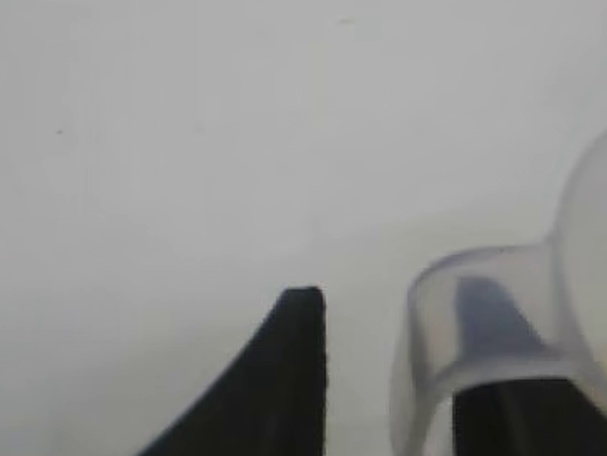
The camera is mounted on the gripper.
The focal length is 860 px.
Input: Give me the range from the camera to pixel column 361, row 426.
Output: 7.1 inches
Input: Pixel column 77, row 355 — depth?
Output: 7.8 inches
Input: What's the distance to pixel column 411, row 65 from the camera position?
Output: 10.2 inches
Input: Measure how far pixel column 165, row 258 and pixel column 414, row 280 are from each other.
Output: 2.4 inches
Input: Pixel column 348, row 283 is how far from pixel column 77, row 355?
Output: 2.4 inches
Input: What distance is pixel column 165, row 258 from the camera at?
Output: 8.4 inches
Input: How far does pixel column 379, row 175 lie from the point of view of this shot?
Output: 9.0 inches
